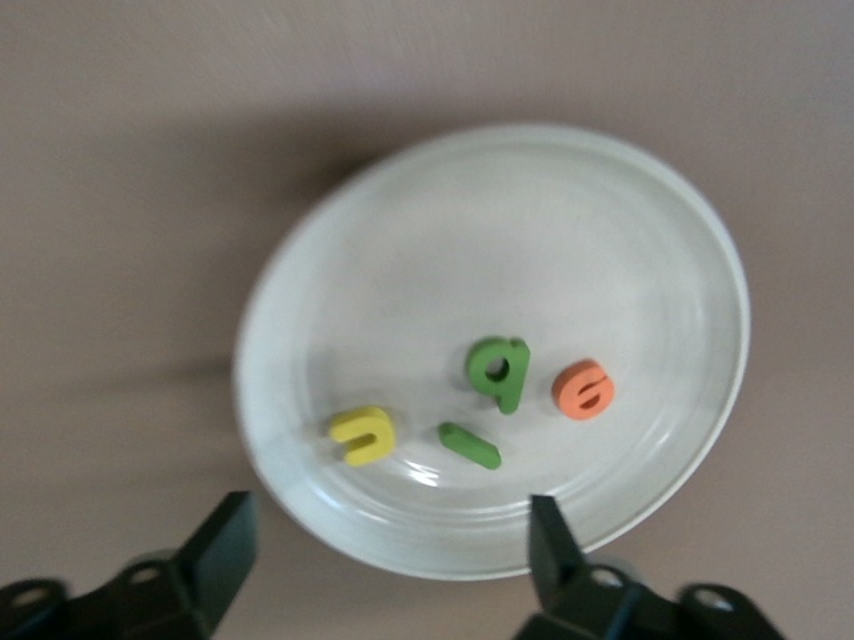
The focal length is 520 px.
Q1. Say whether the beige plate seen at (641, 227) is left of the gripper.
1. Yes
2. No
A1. 2. No

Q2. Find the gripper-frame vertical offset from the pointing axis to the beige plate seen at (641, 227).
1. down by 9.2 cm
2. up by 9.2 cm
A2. 2. up by 9.2 cm

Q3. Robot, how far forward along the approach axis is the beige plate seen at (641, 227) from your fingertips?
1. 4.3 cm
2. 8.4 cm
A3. 1. 4.3 cm

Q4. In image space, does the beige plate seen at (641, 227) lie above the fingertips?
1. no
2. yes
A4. 2. yes

